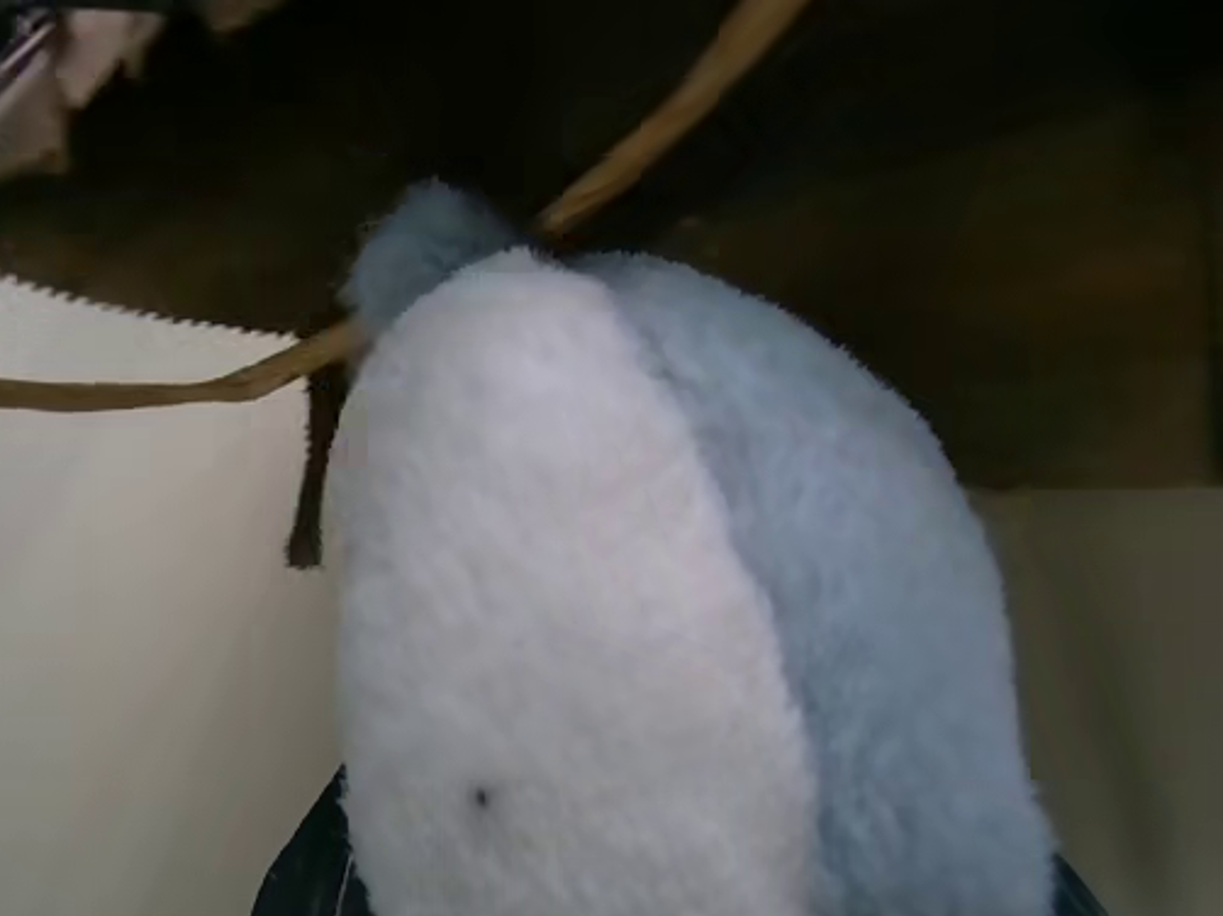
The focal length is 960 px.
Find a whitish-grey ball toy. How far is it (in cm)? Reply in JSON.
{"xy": [639, 805], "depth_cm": 5.4}
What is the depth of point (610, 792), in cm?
5.5
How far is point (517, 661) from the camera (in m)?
0.06
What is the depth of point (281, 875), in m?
0.07
